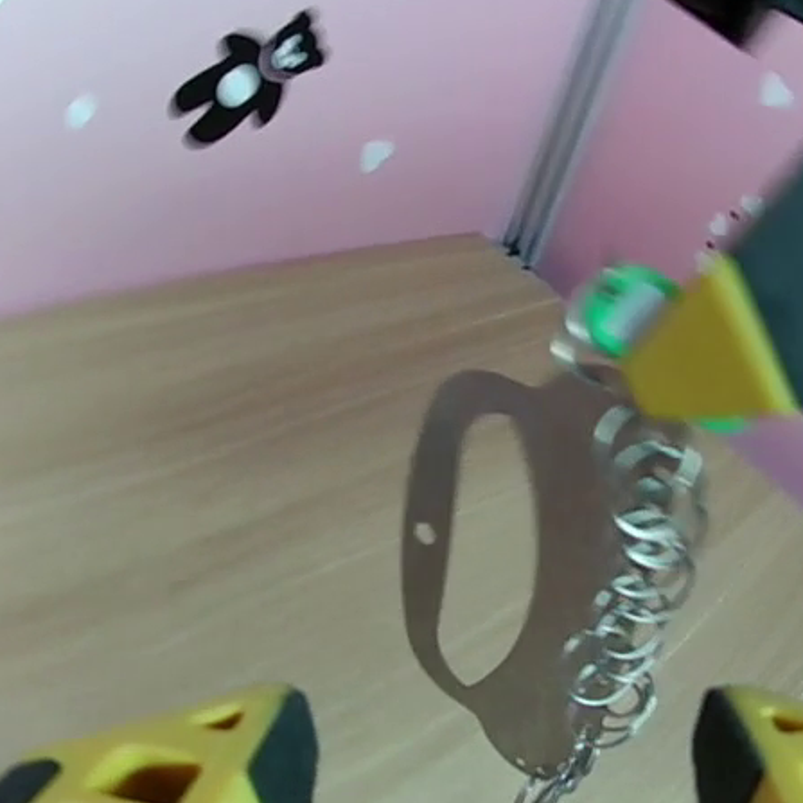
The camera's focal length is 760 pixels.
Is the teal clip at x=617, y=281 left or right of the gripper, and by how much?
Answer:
25 mm to the right, roughly.
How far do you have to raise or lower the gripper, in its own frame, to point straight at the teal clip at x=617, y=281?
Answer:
Moving 20 mm up aligns it.
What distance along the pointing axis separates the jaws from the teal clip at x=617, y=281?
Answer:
Around 104 mm to go.
